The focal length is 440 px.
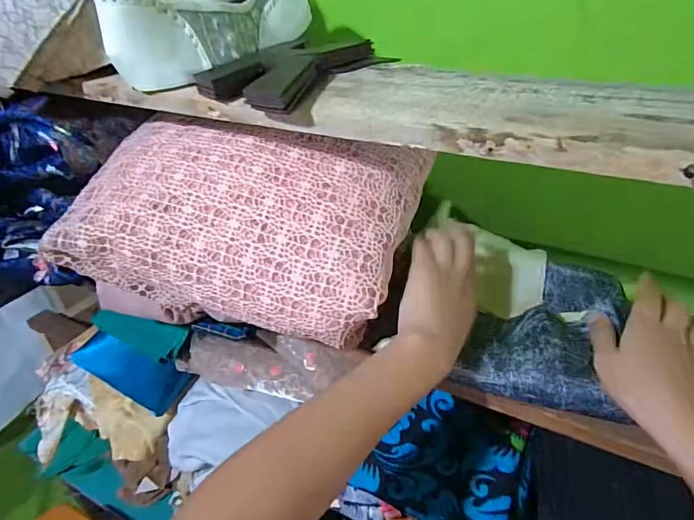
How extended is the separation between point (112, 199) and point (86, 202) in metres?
0.032

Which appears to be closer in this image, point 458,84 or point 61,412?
point 458,84

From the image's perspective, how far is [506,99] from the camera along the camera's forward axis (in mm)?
329

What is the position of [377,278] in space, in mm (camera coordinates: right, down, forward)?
(24, 15, 349)

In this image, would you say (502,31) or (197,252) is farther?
(502,31)

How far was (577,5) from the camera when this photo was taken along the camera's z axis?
70.4 centimetres

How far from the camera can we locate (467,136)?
0.923 ft

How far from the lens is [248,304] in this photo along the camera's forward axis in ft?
1.207

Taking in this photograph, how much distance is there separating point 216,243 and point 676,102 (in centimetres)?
35.3

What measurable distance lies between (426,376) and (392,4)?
28.18 inches

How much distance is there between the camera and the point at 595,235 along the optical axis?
0.737 metres

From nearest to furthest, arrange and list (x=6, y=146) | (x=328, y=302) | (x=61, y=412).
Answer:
(x=328, y=302), (x=6, y=146), (x=61, y=412)

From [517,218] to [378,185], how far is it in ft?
1.659

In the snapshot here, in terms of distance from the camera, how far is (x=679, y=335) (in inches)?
13.32

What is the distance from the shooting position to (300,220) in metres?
0.359

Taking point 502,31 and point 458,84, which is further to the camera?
point 502,31

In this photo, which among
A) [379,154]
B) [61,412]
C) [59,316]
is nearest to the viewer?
[379,154]

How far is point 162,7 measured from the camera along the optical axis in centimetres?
35.9

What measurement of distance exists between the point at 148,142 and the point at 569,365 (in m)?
0.422

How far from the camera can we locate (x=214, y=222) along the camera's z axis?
1.200 ft

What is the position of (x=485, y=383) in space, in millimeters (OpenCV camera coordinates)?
(113, 101, 362)

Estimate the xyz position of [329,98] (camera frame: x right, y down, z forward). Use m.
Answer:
(-0.013, -0.126, 0.347)

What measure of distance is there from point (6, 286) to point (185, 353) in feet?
1.854
